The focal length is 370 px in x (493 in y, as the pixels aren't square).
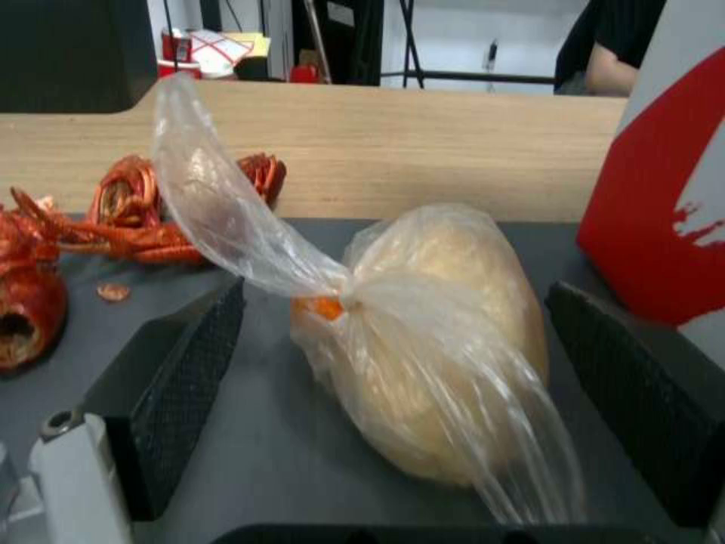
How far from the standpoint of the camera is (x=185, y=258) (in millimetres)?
204

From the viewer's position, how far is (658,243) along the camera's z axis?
0.160 metres

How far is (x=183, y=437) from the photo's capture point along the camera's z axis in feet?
0.277

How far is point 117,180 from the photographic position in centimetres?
21.5

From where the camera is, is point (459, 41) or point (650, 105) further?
point (459, 41)

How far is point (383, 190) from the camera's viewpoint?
30.9 cm

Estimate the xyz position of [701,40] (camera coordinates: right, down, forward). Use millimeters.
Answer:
(131, -66, 138)

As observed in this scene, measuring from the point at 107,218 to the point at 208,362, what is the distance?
0.152 m

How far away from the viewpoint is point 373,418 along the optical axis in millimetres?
125

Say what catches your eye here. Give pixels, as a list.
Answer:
- small clear wrap (430, 355)

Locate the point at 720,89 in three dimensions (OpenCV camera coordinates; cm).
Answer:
(13.3, -5.0, 13.3)

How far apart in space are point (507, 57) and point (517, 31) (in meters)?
0.112

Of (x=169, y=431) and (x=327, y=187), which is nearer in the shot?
(x=169, y=431)

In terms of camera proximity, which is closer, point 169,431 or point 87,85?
point 169,431

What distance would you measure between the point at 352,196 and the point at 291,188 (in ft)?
0.165

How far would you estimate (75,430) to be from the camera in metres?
0.064

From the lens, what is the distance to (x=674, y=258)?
152 mm
